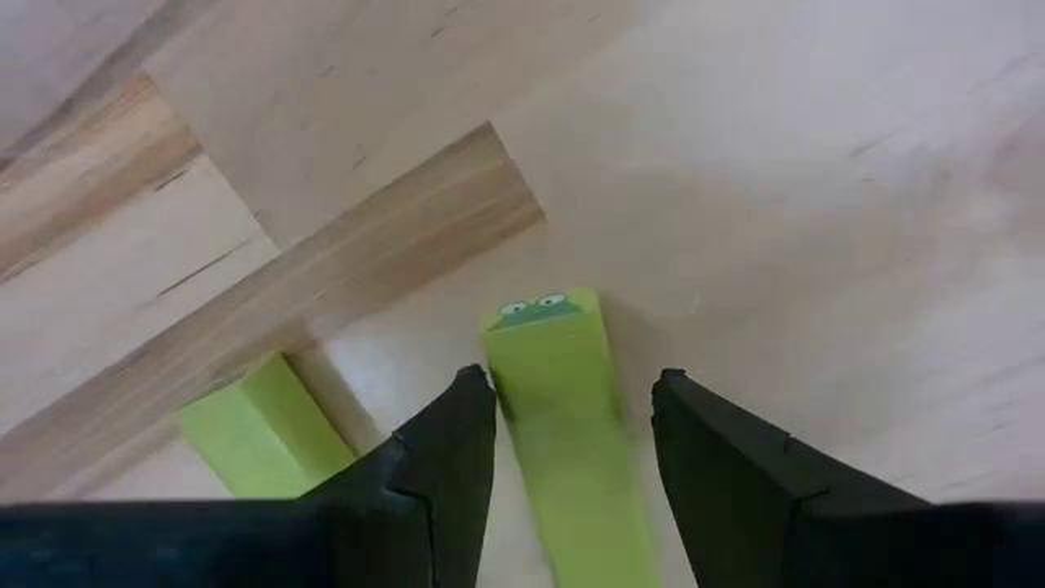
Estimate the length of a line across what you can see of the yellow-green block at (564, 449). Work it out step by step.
Real size ≈ 2.3 cm
Opposite edges: (518, 460), (625, 436)
Size in pixels = √((625 - 518)² + (460 - 436)²) = 110 px
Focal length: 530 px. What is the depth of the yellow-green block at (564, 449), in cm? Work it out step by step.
Depth = focal length · real size / size in pixels = 530 · 2.3 / 110 = 11.1 cm
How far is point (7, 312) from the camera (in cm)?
12.0
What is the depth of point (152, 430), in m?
0.129
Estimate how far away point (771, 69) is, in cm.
10.0
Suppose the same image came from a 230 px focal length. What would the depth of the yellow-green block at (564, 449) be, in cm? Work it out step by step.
Depth = focal length · real size / size in pixels = 230 · 2.3 / 110 = 4.8 cm
